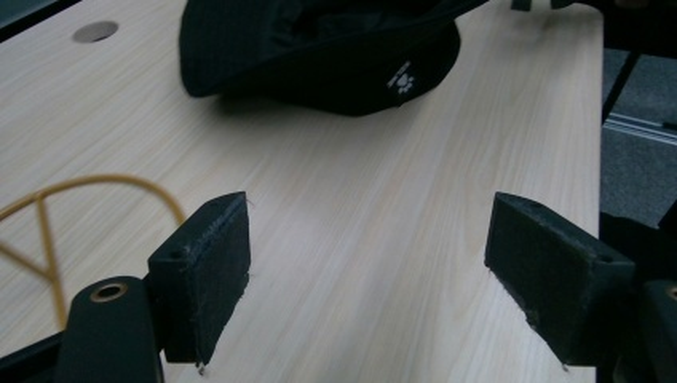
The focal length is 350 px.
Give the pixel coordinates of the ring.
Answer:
(43, 221)

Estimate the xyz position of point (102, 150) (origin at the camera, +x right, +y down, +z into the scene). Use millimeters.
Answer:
(-188, -33, 275)

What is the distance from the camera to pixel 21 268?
0.214 m

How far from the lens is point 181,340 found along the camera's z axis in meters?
0.069

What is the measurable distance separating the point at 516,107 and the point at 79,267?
341mm

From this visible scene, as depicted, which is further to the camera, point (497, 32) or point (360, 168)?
point (497, 32)

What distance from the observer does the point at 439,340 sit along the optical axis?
182 millimetres

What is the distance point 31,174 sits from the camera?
0.262m

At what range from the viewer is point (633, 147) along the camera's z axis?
1129mm

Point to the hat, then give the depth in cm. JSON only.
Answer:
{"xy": [318, 55], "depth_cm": 24.2}

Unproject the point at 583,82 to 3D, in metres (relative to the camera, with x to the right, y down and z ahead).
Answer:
(0.220, -0.099, 0.309)

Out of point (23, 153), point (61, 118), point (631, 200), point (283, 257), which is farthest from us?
point (631, 200)

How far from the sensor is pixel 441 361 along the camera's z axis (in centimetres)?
17.6

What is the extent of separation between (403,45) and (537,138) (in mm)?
126

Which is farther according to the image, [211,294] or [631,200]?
[631,200]

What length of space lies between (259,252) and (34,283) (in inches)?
5.35

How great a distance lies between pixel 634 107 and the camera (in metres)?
1.261

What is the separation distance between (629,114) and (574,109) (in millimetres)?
1301

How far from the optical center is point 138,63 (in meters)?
0.348
